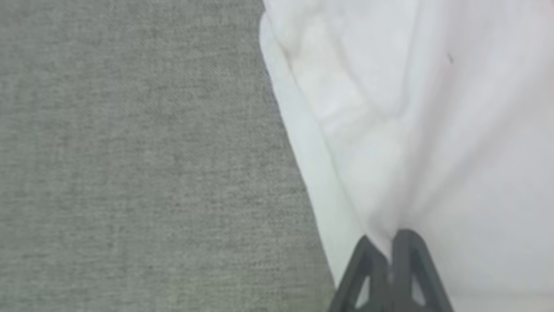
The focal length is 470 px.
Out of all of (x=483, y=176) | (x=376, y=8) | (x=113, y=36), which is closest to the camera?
(x=483, y=176)

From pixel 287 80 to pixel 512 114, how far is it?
0.218 ft

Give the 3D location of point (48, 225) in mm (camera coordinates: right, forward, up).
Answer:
(-64, 153, -21)

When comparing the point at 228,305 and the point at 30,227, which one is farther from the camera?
the point at 30,227

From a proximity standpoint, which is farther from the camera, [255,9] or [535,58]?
[255,9]

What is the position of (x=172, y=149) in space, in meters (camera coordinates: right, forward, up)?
(-0.029, 0.151, 0.001)

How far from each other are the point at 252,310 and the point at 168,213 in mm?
37

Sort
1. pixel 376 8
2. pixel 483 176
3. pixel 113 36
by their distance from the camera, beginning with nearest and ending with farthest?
1. pixel 483 176
2. pixel 376 8
3. pixel 113 36

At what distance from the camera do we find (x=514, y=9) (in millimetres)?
133

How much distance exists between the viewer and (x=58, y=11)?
0.601ft

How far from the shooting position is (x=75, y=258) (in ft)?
0.48

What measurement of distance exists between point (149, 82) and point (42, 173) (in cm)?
4.1

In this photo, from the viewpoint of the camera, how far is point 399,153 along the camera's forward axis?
12.2 centimetres

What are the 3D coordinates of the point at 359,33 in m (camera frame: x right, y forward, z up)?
(0.025, 0.145, 0.037)

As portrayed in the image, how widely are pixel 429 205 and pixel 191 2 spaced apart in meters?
0.10

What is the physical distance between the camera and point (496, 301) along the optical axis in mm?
108

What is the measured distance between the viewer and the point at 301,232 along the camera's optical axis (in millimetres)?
131

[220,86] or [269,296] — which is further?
[220,86]

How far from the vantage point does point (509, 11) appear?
0.13 m

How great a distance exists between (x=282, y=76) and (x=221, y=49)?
24 mm

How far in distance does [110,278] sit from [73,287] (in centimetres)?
1.1

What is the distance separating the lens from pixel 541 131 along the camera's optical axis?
11.9cm

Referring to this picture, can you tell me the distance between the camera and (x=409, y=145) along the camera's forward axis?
0.12 meters
